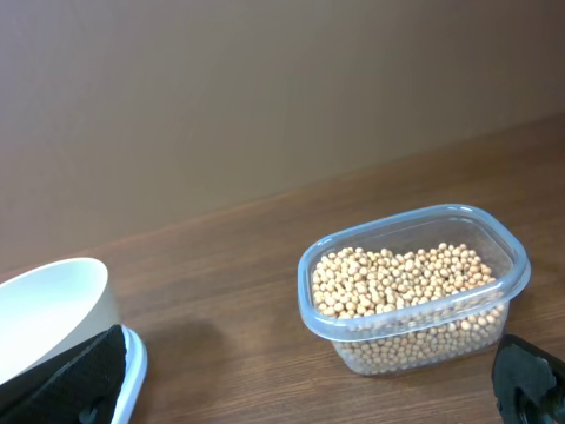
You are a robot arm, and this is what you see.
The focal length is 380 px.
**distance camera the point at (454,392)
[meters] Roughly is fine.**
0.25

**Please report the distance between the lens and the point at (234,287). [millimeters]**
441

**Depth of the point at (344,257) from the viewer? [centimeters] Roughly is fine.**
32

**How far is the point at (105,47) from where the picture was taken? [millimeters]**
529

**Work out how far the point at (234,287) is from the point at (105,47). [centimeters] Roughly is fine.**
37

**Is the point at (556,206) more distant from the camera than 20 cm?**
Yes

